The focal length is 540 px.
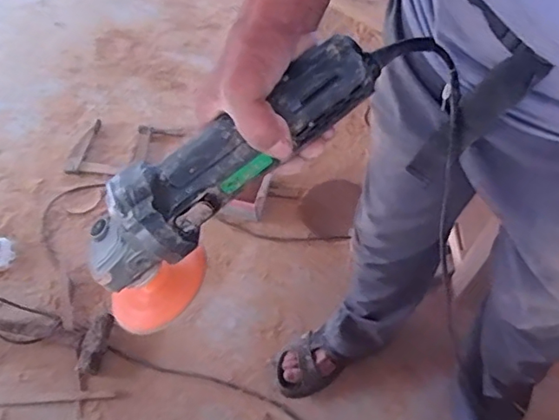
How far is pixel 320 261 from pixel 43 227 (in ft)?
2.209

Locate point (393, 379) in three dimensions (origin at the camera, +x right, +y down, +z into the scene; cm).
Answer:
(24.2, 36.0, 114.2)

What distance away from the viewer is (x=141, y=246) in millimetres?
402

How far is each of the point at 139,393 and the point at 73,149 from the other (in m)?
0.661

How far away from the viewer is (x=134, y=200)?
0.386 m

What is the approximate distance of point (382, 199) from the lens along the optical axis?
70.0cm

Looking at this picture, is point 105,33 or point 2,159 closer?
point 2,159

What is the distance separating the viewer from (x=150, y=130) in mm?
1421

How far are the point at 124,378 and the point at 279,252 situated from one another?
44.4 cm

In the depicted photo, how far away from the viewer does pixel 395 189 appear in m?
0.672

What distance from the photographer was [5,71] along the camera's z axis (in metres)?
1.554

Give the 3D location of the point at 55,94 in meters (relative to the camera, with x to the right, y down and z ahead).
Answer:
(-0.630, -0.327, 1.518)

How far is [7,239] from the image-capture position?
1263 millimetres

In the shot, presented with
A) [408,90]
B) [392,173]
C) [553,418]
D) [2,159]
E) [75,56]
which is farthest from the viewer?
[75,56]

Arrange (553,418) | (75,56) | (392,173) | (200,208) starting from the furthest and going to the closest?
(75,56) → (553,418) → (392,173) → (200,208)

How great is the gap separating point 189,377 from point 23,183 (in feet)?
2.161

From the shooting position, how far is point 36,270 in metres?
1.251

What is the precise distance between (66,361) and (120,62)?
883 mm

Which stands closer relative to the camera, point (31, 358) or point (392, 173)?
point (392, 173)

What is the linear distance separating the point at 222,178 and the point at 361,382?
87.0 cm

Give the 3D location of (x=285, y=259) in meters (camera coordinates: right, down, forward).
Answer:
(0.013, 0.117, 1.283)

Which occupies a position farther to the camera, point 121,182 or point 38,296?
point 38,296

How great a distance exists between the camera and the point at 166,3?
5.577ft
